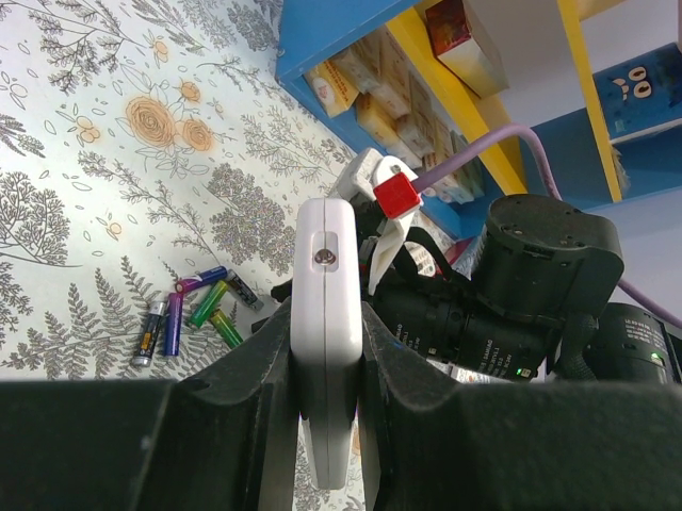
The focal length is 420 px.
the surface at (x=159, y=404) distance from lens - 0.033 metres
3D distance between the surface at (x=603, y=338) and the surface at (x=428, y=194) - 0.460 metres
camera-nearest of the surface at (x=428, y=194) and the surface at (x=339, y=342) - The surface at (x=339, y=342)
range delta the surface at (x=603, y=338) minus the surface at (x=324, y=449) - 0.126 metres
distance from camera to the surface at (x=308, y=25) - 0.443 metres
